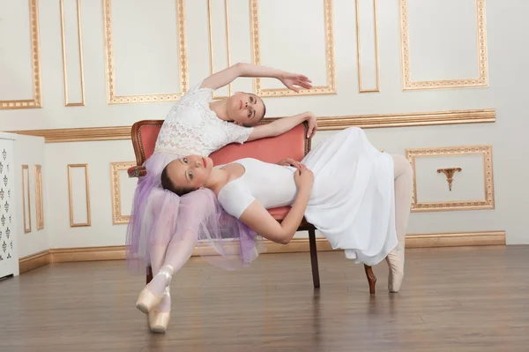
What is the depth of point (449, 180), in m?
5.062
